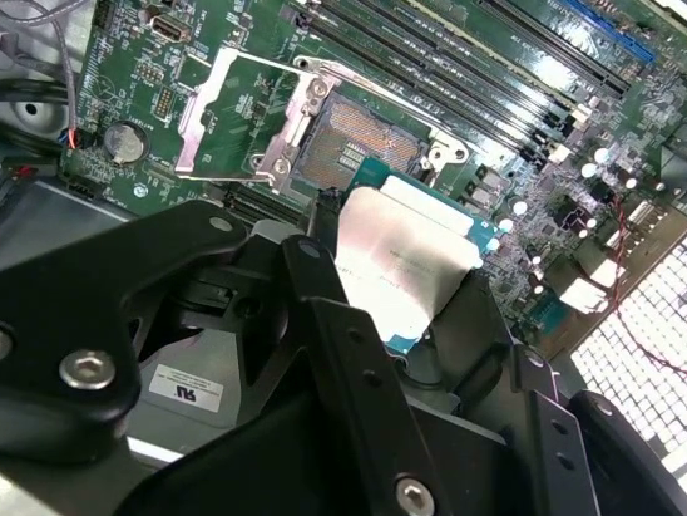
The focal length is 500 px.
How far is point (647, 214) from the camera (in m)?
0.273
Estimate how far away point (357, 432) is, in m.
0.069
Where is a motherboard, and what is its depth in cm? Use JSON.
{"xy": [530, 103], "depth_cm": 25.4}
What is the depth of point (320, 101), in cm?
25.0
